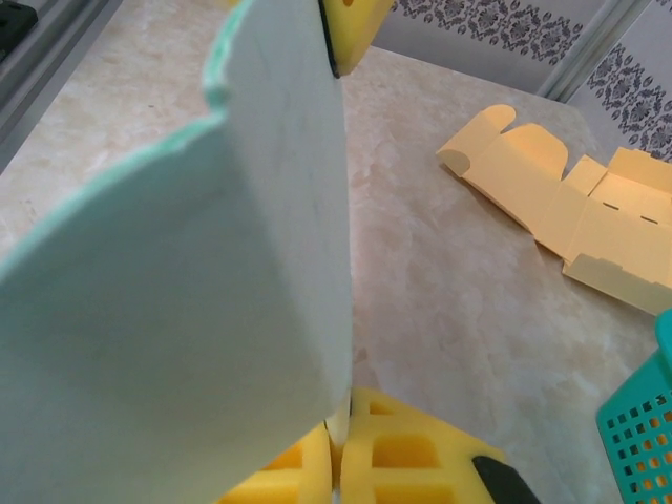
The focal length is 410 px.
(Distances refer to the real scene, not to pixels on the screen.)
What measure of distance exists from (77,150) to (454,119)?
1.450ft

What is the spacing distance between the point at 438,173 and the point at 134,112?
0.319 m

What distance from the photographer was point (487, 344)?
34.4 centimetres

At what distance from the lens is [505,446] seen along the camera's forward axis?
0.294 m

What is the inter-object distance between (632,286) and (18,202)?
19.88 inches

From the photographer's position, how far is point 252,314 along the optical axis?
0.053 meters

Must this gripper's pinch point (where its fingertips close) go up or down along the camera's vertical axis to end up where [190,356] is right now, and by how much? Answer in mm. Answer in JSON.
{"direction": "up", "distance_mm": 23}

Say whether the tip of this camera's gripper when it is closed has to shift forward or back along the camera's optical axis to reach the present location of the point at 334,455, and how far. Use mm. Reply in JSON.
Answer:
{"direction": "back", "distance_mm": 21}

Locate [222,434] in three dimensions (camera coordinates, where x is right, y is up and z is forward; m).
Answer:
(-0.017, -0.026, 0.060)

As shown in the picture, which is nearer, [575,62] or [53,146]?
[53,146]

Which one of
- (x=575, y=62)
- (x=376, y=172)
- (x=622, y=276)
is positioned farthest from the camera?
(x=575, y=62)

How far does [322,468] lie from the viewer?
0.061 m

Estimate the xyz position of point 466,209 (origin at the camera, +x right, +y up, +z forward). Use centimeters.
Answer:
(14.1, 5.1, 44.5)

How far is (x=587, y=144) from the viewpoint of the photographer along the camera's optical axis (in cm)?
63.2

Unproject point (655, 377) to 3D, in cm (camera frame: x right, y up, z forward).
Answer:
(21.1, -8.0, 27.0)

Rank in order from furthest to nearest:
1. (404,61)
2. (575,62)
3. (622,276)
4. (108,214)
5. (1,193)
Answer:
1. (575,62)
2. (404,61)
3. (622,276)
4. (1,193)
5. (108,214)

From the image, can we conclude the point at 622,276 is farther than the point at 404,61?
No

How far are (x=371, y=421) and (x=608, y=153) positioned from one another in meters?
0.708

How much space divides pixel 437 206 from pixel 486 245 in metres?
0.064

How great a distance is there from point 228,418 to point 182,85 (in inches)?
17.48

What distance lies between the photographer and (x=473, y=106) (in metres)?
0.594

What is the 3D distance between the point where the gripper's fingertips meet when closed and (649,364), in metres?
0.283

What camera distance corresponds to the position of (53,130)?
0.342m

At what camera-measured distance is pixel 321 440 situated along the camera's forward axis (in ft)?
0.225

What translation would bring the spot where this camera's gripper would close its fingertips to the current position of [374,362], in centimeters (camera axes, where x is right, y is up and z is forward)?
(2.7, -4.3, 21.0)

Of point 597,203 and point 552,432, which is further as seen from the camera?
point 597,203

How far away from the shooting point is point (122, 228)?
42 millimetres
